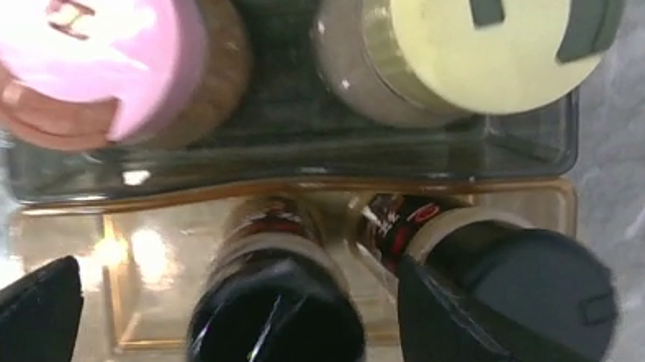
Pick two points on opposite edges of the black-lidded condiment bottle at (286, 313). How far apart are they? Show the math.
Actual size: about 3.5 cm
Endpoints: (193, 313), (357, 313)
Size in the image = 357 - 193 = 164 px
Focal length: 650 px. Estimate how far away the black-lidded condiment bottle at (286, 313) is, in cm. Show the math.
Distance = focal length * actual size / size in the image = 650 * 3.5 / 164 = 13.9 cm
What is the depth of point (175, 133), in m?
0.198
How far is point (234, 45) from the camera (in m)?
0.211
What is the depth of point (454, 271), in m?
0.143
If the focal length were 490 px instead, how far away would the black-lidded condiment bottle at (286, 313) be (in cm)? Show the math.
Distance = focal length * actual size / size in the image = 490 * 3.5 / 164 = 10.5 cm
